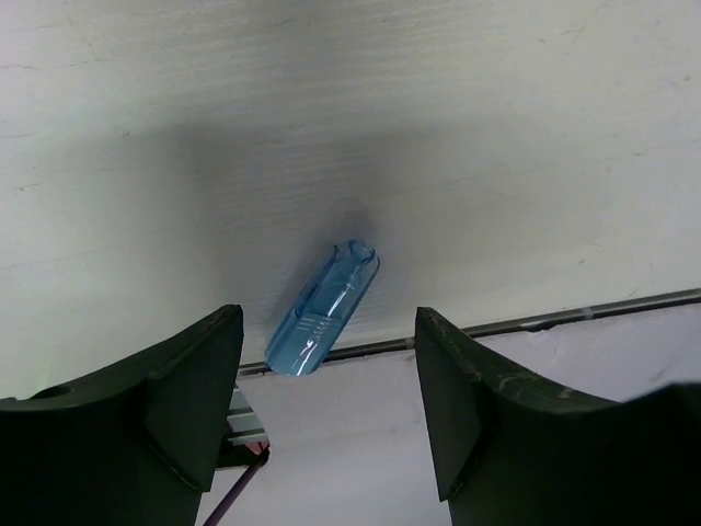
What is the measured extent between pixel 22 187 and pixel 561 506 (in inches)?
6.59

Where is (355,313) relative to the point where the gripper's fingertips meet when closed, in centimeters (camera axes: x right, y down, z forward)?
(1.2, 0.5, 5.4)

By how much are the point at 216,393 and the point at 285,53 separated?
0.318 ft

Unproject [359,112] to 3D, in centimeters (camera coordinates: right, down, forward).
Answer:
(0.5, -4.8, 13.4)

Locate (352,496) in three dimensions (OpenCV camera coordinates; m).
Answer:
(0.009, 0.201, 0.374)

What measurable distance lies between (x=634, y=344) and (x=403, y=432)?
15.1 cm

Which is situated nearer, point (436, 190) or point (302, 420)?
point (436, 190)

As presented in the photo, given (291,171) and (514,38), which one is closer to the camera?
(514,38)

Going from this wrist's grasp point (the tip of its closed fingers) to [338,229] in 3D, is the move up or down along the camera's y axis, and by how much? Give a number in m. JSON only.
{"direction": "up", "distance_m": 0.031}

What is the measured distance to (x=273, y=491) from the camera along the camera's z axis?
34.5cm

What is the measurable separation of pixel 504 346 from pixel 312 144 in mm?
155

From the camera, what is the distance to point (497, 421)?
2.72 inches

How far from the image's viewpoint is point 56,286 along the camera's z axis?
171mm

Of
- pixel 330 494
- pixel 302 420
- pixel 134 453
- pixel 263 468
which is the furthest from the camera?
pixel 330 494

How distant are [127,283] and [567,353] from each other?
230 millimetres

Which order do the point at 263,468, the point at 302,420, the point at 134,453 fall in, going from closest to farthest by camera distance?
the point at 134,453 < the point at 302,420 < the point at 263,468

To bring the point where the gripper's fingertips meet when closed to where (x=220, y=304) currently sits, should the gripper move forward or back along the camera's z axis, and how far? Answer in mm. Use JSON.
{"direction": "forward", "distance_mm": 39}

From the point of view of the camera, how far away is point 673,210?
178 millimetres

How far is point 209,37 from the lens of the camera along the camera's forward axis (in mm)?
114

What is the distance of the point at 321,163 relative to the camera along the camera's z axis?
0.145 meters

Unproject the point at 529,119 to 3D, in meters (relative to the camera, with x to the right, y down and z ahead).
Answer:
(0.062, -0.049, 0.142)

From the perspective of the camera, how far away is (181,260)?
0.168 metres

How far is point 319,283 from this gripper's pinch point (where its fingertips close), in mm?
27

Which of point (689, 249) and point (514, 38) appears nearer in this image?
point (514, 38)

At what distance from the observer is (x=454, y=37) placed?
121mm

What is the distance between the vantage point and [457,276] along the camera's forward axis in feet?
0.632

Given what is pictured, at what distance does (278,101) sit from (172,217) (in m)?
0.058
